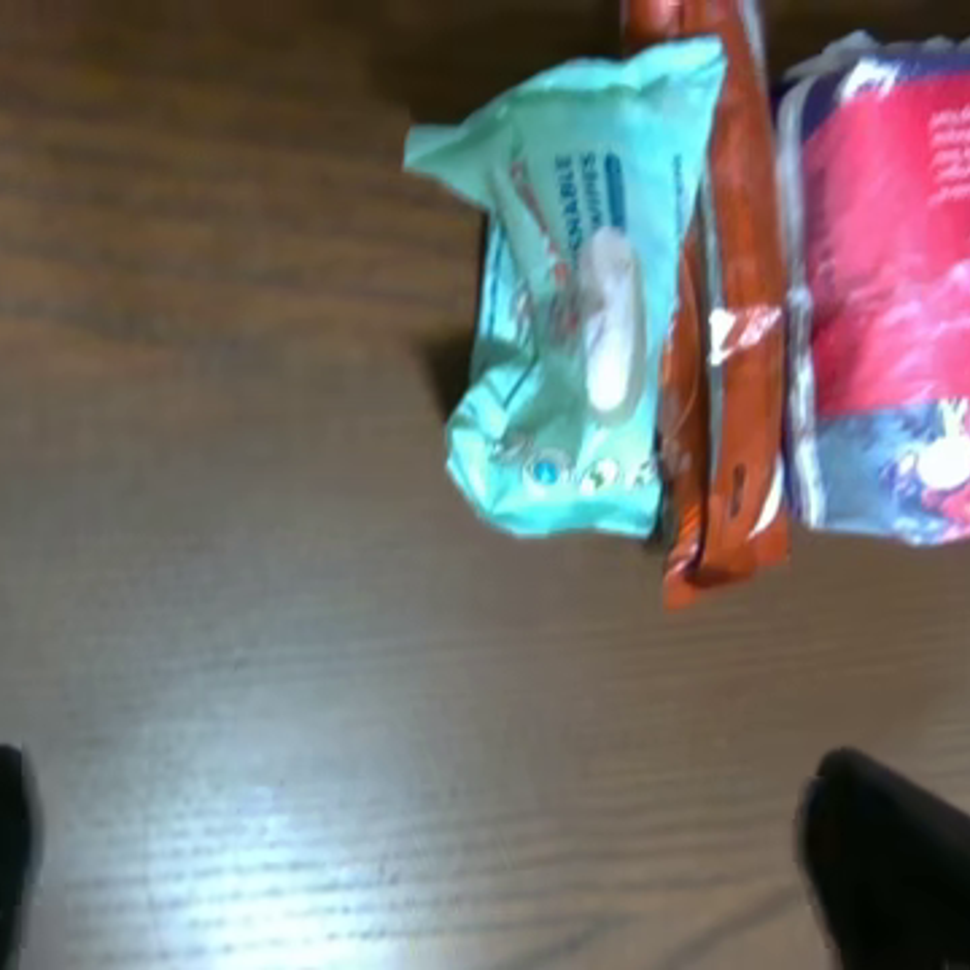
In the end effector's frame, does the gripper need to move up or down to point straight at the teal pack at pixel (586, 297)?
Up

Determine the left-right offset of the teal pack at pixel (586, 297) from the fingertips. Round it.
Right by 4cm

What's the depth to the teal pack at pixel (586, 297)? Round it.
About 20cm

